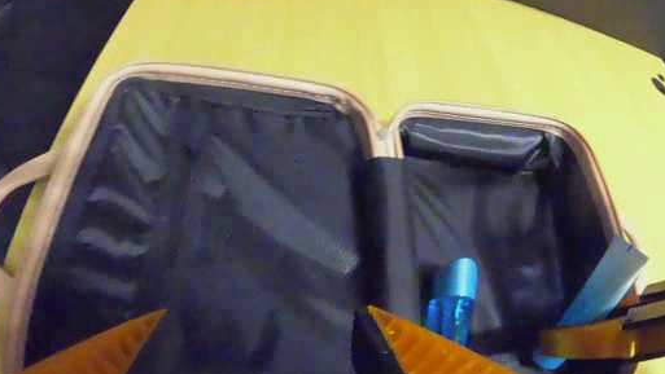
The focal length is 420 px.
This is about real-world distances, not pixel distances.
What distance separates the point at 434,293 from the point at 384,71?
0.292m

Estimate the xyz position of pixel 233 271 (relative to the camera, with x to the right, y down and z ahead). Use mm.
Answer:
(-64, 65, 270)

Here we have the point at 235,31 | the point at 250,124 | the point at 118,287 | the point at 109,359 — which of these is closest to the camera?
the point at 109,359

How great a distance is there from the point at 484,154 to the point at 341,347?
0.230 metres

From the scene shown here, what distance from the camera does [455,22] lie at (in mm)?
549

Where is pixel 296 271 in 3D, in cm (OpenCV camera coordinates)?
(-2.3, 6.5, 27.7)

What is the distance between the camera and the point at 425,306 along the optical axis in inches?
12.01

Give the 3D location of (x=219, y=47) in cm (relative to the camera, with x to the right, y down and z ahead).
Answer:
(-12.2, -17.3, 42.4)

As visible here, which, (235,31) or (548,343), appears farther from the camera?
(235,31)

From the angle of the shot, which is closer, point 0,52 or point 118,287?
point 118,287

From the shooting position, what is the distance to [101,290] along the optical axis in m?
0.231

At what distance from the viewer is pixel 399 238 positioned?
10.95 inches

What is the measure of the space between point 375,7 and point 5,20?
52.9 cm

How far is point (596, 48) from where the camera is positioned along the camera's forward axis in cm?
63.4

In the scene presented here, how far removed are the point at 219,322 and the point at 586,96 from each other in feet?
2.042

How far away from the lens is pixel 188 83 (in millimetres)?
309

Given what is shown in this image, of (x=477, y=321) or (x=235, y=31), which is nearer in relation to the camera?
(x=477, y=321)

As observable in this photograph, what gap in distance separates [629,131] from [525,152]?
0.378 metres

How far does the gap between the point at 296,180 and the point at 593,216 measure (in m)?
0.266

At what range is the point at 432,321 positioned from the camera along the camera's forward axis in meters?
0.289

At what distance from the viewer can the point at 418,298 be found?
0.265m

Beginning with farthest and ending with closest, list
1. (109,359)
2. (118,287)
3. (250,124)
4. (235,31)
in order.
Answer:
1. (235,31)
2. (250,124)
3. (118,287)
4. (109,359)

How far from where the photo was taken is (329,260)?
284mm
